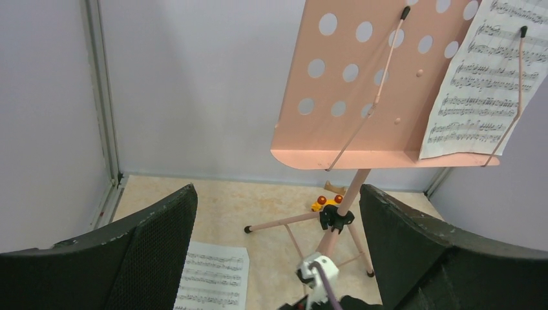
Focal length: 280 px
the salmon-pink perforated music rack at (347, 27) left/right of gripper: Right.
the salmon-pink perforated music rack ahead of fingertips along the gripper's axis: 190 mm.
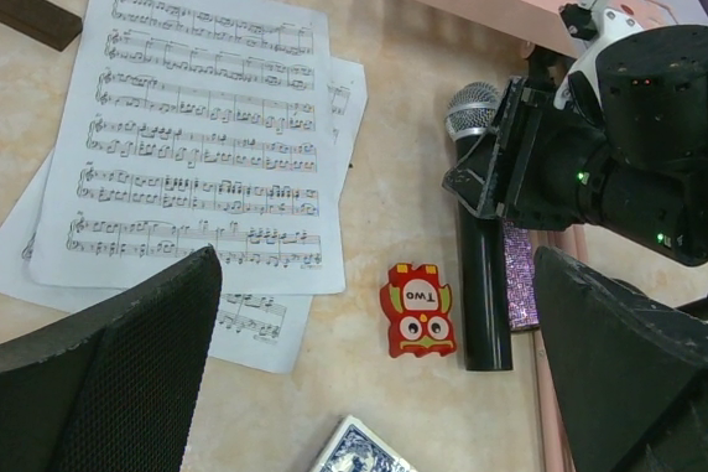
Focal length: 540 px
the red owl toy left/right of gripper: Right.
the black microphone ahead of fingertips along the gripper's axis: 310 mm.
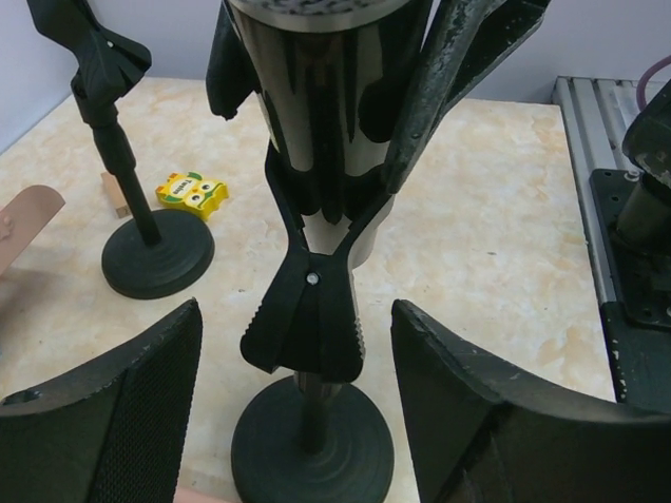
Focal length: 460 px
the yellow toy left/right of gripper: Left.
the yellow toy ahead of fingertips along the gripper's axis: 283 mm.
